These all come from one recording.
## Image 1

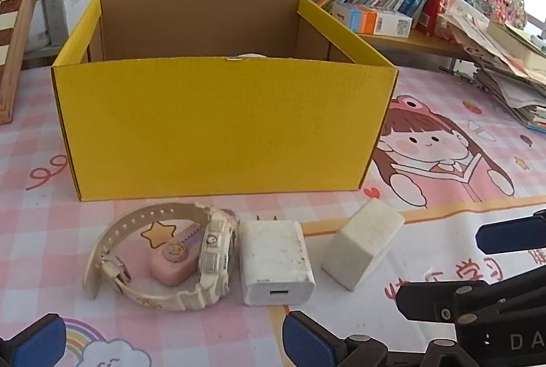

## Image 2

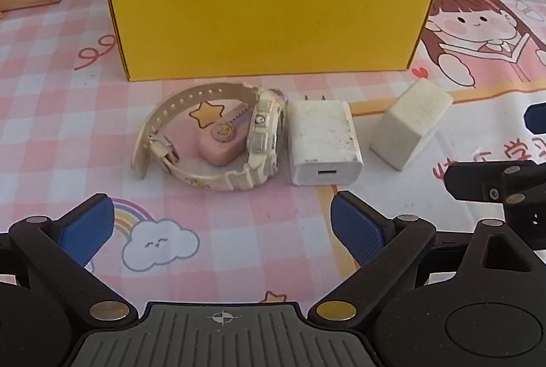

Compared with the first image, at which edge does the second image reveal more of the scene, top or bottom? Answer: Bottom
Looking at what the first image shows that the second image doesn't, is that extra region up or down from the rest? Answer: Up
